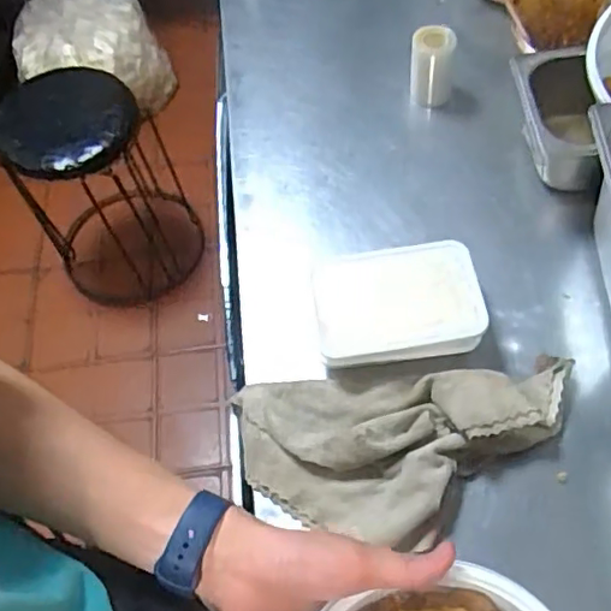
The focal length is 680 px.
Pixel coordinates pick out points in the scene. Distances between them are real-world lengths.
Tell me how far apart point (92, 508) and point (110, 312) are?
4.377ft

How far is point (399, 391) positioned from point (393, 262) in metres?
0.13

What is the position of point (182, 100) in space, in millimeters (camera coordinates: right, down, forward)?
(-365, -621, 2142)

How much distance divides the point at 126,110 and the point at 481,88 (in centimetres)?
85.7

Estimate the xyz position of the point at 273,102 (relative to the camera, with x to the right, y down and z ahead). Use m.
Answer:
(-0.036, -0.255, 0.879)

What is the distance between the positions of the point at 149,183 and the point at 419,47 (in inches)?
47.15

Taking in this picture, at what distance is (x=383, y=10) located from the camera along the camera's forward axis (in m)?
0.99

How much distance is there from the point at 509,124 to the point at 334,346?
386 mm

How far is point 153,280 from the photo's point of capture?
1.66m

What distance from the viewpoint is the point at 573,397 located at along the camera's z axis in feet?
2.14

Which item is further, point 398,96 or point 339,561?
point 398,96

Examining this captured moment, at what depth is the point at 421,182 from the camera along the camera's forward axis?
812 mm

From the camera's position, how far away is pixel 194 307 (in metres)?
1.64

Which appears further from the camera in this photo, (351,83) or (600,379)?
(351,83)

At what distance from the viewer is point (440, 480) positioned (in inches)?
23.23

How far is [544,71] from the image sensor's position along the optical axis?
0.79 meters

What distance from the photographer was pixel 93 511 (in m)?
0.40

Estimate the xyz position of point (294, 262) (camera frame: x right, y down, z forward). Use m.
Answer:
(-0.010, -0.050, 0.823)

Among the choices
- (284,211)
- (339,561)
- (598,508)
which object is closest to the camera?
(339,561)

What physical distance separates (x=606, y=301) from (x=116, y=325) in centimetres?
124.1

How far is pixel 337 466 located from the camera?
0.62 metres

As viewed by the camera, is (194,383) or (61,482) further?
(194,383)

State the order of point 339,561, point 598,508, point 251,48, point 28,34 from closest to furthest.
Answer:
1. point 339,561
2. point 598,508
3. point 251,48
4. point 28,34
